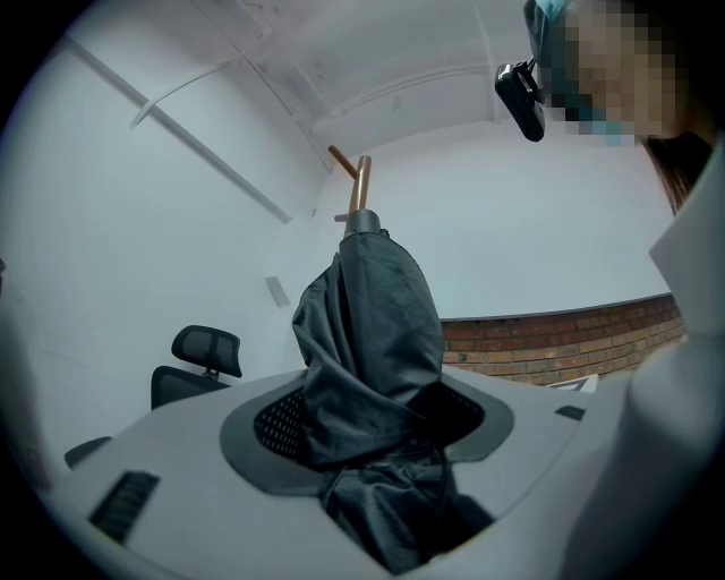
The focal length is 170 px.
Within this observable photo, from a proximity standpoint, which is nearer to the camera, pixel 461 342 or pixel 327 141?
pixel 461 342

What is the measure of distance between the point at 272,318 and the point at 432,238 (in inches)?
43.85

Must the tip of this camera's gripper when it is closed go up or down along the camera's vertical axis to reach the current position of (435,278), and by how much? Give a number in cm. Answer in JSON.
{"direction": "up", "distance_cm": 9.6}

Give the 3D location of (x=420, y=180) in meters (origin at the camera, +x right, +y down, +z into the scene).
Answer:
(0.403, -0.740, 1.043)

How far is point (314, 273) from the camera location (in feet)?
3.853

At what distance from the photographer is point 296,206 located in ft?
4.288

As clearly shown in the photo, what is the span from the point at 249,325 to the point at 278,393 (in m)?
1.080

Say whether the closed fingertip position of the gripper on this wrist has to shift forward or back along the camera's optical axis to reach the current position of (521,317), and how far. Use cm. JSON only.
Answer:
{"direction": "forward", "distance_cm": 43.5}

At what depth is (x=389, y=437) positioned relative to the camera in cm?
6.9

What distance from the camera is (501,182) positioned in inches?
29.65

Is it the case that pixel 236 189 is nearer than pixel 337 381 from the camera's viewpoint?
No

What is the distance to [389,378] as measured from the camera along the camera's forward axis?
77 millimetres

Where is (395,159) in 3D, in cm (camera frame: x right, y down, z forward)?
(28.7, -111.3, 126.9)

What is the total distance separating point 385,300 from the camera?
0.279ft

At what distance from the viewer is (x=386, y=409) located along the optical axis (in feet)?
0.234

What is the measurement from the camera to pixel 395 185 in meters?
1.133

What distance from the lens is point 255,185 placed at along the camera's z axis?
0.962m

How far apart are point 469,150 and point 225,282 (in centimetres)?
187.0

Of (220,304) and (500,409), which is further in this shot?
(220,304)

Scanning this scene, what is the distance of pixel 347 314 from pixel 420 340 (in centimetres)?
4.1

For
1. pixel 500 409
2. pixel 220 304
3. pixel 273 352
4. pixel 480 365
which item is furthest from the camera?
pixel 273 352

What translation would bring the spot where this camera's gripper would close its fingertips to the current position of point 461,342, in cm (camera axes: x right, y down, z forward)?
(46.2, 21.2, 61.7)

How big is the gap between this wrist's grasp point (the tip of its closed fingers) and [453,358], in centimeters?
79.2

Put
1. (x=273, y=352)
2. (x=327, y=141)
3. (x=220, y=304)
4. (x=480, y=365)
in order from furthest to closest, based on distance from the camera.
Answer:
(x=327, y=141) > (x=273, y=352) > (x=220, y=304) > (x=480, y=365)

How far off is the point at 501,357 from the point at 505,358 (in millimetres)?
22

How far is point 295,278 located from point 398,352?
126.6 cm

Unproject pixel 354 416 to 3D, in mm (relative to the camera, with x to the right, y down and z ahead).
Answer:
(-4, 64, 72)
